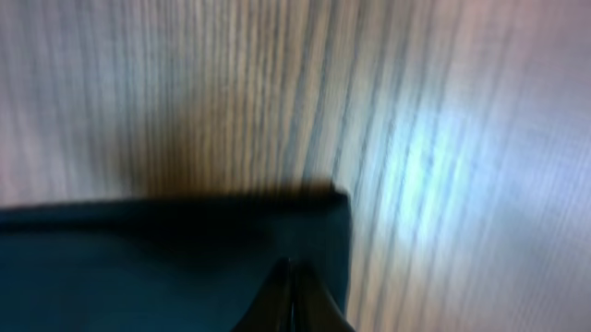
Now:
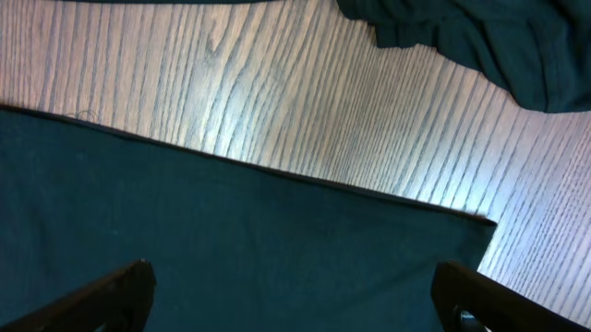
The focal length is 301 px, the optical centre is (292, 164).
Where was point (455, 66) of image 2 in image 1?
out of view
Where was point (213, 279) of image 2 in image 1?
out of view
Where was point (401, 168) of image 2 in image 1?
[290, 110]
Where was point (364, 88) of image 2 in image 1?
out of view
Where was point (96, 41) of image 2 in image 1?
out of view
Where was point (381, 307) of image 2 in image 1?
out of view
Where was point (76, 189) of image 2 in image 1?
out of view
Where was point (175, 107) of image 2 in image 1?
out of view
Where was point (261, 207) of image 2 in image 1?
[12, 257]
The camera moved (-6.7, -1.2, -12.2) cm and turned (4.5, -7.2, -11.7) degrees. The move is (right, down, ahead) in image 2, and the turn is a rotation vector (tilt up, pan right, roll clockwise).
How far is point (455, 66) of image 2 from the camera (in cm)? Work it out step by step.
In image 1: out of view, so can't triangulate
Depth ≈ 21.2 cm
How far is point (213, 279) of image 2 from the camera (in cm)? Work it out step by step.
In image 1: out of view, so can't triangulate
Depth ≈ 25.2 cm
